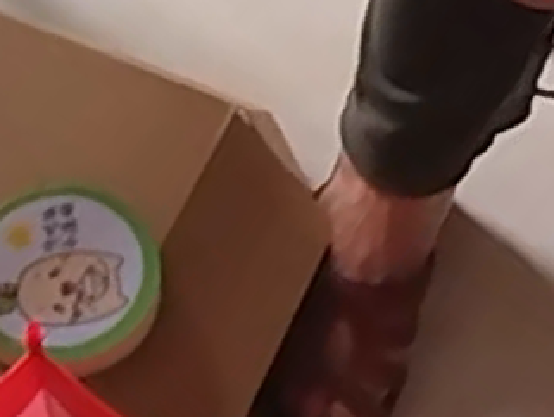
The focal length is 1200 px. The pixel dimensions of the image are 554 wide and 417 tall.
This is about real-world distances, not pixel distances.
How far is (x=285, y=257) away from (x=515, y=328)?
15.9cm

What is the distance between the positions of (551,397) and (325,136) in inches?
9.47

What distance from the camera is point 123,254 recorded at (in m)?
0.592

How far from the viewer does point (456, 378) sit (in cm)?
70.2

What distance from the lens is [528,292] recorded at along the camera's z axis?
2.400 ft

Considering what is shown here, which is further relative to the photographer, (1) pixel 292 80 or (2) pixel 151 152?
(1) pixel 292 80

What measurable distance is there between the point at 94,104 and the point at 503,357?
0.916 feet

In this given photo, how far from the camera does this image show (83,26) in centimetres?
82.1

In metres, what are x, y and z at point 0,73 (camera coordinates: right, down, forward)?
(-0.155, -0.077, 0.667)

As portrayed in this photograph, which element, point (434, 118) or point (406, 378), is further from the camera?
point (406, 378)

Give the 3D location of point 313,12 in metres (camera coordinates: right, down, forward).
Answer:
(0.025, -0.136, 0.845)

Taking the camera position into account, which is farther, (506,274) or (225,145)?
(506,274)

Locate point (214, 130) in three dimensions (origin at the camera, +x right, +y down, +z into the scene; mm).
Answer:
(-34, -43, 661)

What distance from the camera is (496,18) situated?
23.03 inches

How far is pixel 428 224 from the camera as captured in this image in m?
0.670

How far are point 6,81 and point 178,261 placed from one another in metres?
0.145

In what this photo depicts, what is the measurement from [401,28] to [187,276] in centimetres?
16.6

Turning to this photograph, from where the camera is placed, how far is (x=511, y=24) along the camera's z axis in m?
0.594

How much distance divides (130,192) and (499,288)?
23.6 centimetres

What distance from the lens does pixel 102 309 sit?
0.578 meters

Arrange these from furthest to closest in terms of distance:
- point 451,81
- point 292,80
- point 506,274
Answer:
point 292,80, point 506,274, point 451,81

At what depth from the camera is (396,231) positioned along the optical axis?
0.652 m

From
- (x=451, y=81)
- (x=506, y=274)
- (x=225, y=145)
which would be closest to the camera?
(x=451, y=81)
